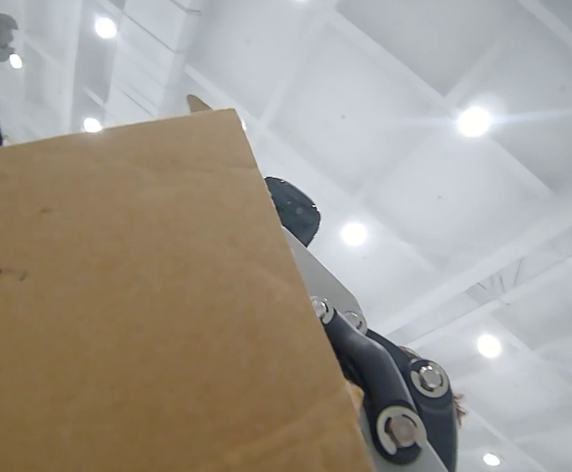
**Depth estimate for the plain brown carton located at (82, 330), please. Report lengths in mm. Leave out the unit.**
49

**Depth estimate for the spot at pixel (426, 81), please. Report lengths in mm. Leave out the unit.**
4263

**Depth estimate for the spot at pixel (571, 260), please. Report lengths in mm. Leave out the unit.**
4088

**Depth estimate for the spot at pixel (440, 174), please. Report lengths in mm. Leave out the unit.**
4690

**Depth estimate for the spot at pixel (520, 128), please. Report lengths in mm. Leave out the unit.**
3920

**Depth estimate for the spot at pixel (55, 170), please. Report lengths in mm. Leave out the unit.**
67

